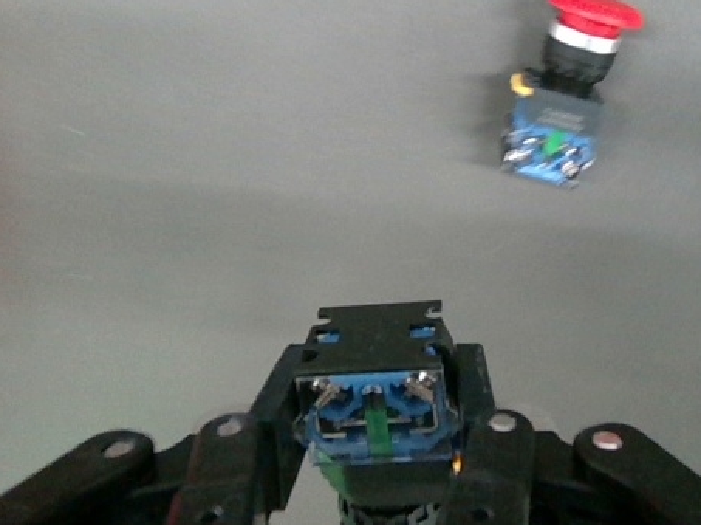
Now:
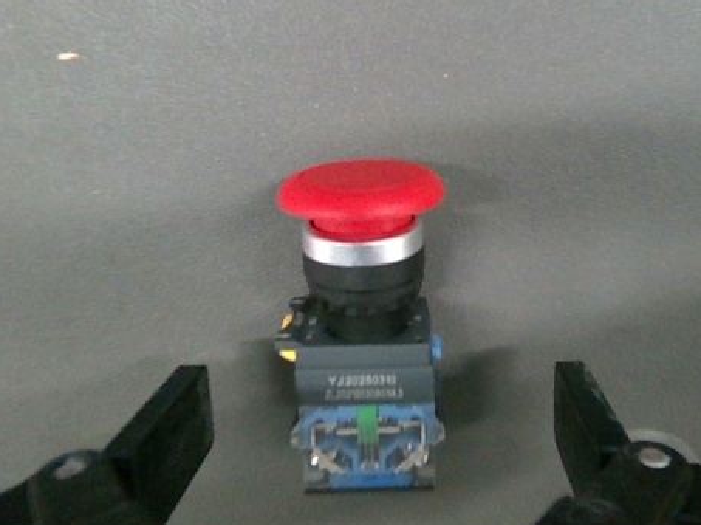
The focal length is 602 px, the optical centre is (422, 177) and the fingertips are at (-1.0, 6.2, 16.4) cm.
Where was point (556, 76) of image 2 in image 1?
out of view
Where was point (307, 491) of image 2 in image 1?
[502, 171]
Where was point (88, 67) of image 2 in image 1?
out of view
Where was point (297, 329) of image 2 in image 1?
[524, 80]
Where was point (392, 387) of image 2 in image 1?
[577, 124]
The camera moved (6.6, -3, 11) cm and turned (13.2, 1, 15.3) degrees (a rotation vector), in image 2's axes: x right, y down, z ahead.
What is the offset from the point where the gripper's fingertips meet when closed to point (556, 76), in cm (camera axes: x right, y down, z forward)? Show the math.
In image 1: out of view, so can't triangulate
Depth by eye ≈ 15.8 cm
Right of the camera = (x - centre x) × depth / focal length = (556 - 422) × 15.8 / 602 = 3.5 cm
Down from the camera = (y - centre y) × depth / focal length = (76 - 177) × 15.8 / 602 = -2.7 cm
From the fingertips = (right, down, depth) - fingertips = (3.5, -2.7, 15.8) - (-1.0, 6.2, 16.4) = (4.5, -8.9, -0.6) cm
Between the fingers? no
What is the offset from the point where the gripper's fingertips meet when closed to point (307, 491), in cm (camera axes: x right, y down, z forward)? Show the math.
In image 1: (502, 171)
Lens distortion: small
Without the rotation = (502, 171) rotated by (-13.2, -1, -15.3) degrees = (507, 290)
Shift in y = 290 - 491 = -201 px
Pixels from centre = 290 - 177 = 113 px
Depth = (focal length × move down - pixels from centre × move ahead) / shift = (602 × (-3) - 113 × 11) / (-201) = (-1806 - 1243) / (-201) = -3049 / (-201) = 15.2 cm
Right of the camera = (x - centre x) × depth / focal length = (307 - 422) × 15.2 / 602 = -2.9 cm
Down from the camera = (y - centre y) × depth / focal length = (491 - 177) × 15.2 / 602 = 7.9 cm
From the fingertips = (right, down, depth) - fingertips = (-2.9, 7.9, 15.2) - (-1.0, 6.2, 16.4) = (-1.9, 1.7, -1.2) cm
Between the fingers? maybe
